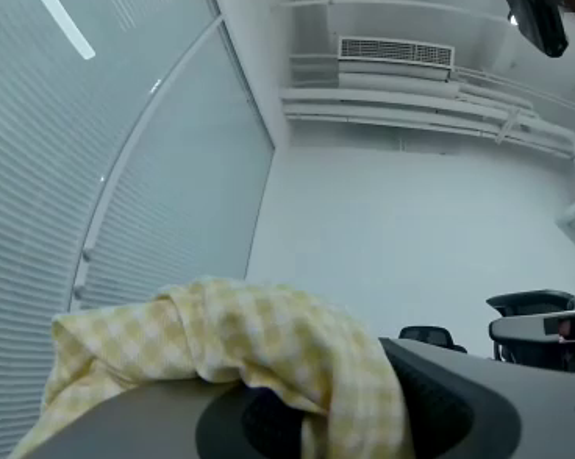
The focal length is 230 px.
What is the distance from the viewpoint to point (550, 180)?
1.477m

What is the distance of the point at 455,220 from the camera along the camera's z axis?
161.8cm

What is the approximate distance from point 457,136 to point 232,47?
2197 mm

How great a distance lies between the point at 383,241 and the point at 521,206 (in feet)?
4.695

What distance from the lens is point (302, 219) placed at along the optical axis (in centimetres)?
189.1

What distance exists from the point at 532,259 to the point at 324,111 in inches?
88.97

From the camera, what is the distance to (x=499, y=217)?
59.98 inches

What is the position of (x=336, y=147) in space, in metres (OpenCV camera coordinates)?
(0.448, -0.790, 2.149)

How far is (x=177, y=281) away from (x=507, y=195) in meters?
2.591

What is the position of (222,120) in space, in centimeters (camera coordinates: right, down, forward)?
(-36.3, -57.3, 122.2)

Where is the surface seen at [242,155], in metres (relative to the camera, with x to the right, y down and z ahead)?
(-0.289, -0.463, 1.481)

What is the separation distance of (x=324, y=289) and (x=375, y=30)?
7.613 feet

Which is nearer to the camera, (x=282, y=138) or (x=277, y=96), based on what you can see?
(x=277, y=96)

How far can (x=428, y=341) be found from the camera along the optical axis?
1.125 m

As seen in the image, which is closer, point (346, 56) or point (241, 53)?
point (241, 53)

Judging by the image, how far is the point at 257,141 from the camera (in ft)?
5.371

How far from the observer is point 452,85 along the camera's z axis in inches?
55.24

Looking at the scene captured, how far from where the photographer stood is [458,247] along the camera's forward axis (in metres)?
1.538

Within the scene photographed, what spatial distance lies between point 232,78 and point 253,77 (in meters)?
0.269

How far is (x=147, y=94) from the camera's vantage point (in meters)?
0.754
